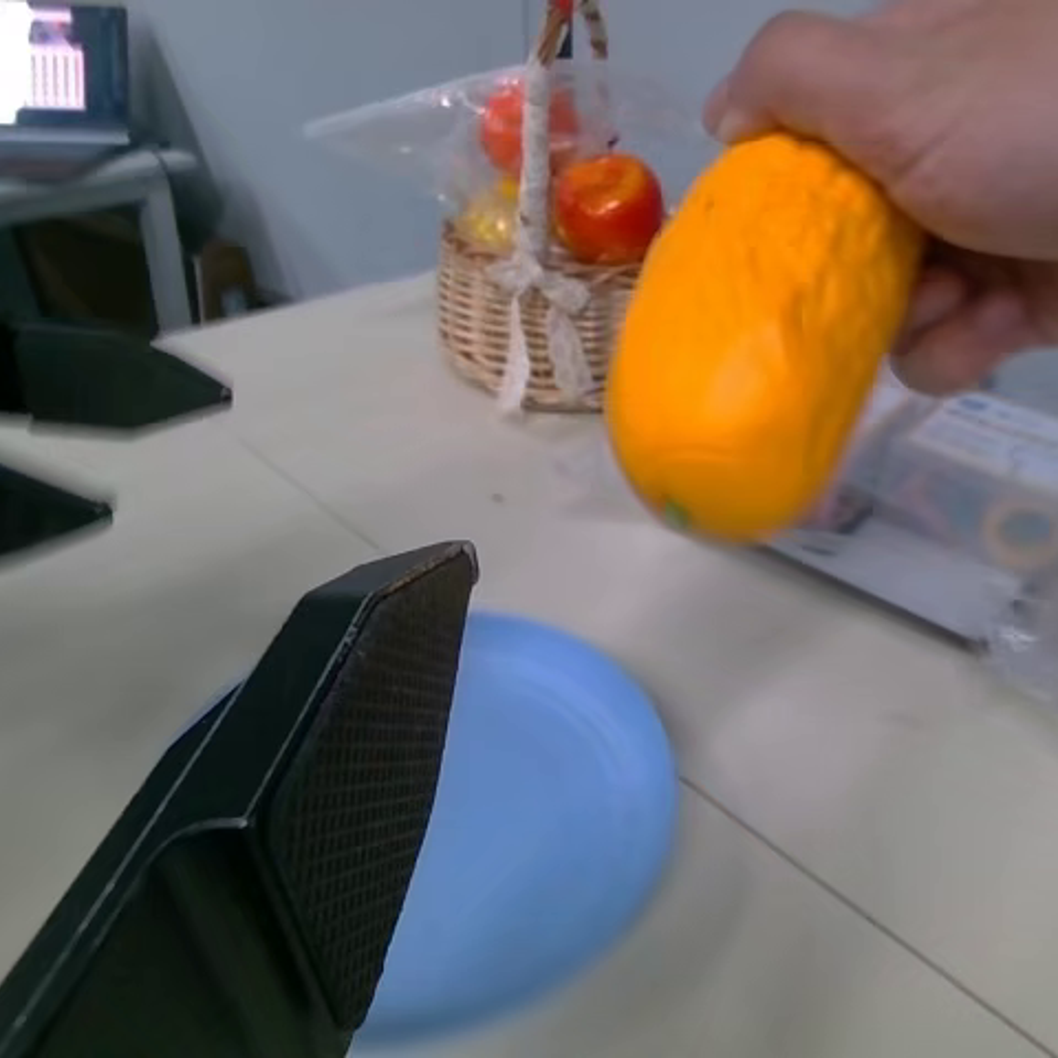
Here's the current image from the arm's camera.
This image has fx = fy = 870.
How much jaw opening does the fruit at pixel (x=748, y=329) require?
46 mm wide.

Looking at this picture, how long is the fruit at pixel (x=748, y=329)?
Looks like 72 mm.

